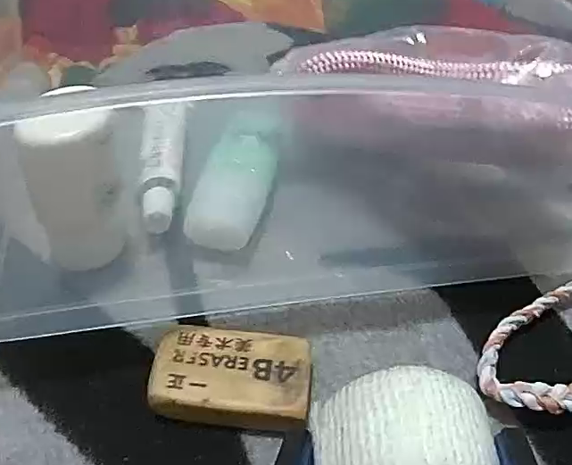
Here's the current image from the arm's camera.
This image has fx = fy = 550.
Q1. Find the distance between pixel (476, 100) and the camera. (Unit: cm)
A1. 12 centimetres

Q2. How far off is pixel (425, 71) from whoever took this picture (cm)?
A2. 17 centimetres

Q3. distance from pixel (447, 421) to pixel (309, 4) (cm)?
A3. 21 centimetres

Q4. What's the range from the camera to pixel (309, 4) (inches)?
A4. 10 inches

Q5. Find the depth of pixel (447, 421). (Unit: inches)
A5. 4 inches

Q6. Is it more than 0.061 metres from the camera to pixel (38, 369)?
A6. Yes

